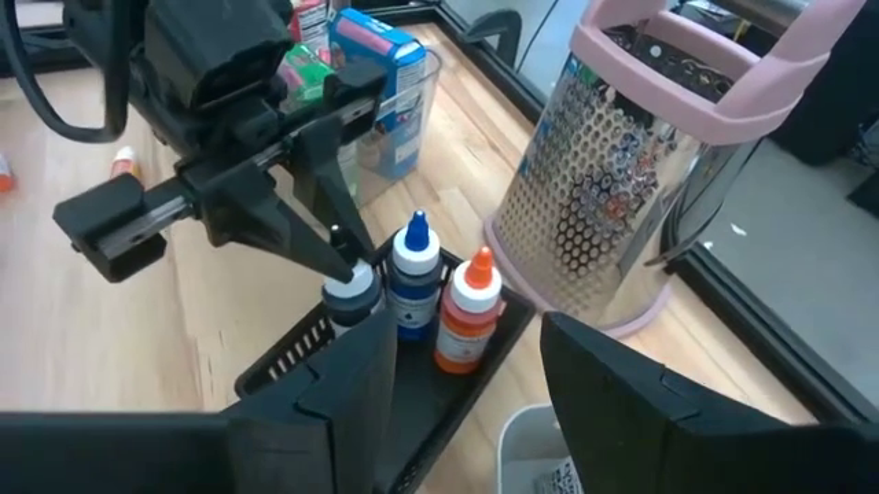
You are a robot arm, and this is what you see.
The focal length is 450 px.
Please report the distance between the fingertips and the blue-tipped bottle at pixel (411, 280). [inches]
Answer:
6.2 in
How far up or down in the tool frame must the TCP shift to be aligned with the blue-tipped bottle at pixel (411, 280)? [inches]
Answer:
down: 2.2 in
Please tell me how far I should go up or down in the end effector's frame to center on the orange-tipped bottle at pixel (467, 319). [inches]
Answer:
down: 2.8 in
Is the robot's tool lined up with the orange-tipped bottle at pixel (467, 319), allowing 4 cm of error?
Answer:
no
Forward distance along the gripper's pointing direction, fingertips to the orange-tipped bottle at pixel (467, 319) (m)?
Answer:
0.130 m
